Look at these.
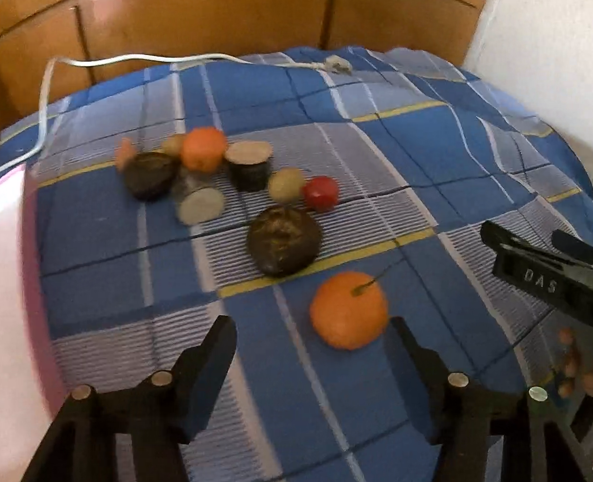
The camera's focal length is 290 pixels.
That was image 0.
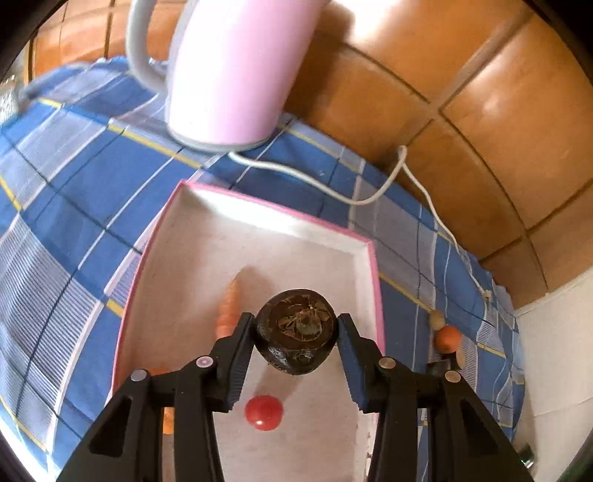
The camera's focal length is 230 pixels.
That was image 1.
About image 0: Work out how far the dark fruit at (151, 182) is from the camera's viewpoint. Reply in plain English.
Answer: In camera coordinates, the dark fruit at (151, 182) has a depth of 7.3 in.
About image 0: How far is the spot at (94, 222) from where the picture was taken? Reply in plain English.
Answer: The depth of the spot at (94, 222) is 7.1 in.
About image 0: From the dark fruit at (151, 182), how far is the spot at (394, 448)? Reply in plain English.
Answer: Taking depth into account, the dark fruit at (151, 182) and the spot at (394, 448) are 8.8 in apart.
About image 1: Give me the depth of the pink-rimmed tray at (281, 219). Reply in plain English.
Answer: From the lens, the pink-rimmed tray at (281, 219) is about 7.5 in away.
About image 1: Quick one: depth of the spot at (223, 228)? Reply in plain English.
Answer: The distance from the camera to the spot at (223, 228) is 7.1 in.
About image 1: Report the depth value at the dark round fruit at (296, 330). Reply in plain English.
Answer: From where the picture was taken, the dark round fruit at (296, 330) is about 3.7 in away.
